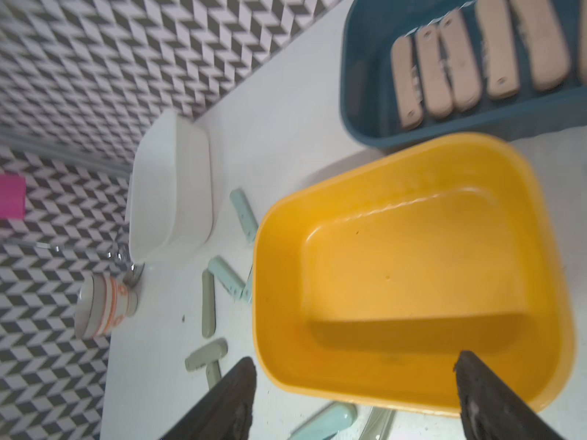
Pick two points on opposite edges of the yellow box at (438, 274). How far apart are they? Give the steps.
Physical size ≈ 23.9 cm
Endpoints: (253, 287), (560, 267)
Size in pixels = √((560 − 253)² + (287 − 267)²) = 308 px
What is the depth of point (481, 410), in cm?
7.2
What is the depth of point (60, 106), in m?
0.509
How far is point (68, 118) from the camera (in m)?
0.542
